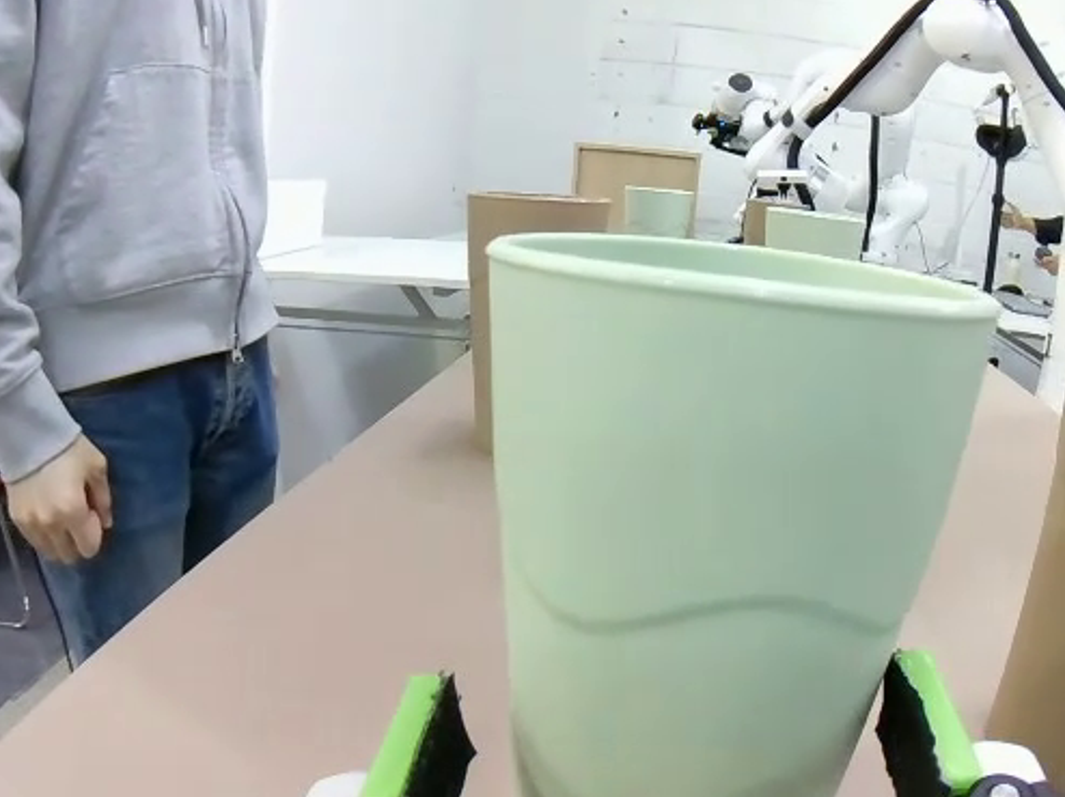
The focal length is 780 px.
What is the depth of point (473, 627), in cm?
30.7
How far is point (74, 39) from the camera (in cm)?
44.6
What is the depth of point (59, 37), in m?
0.436
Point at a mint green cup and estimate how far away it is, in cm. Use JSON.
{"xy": [731, 423], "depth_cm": 8.8}
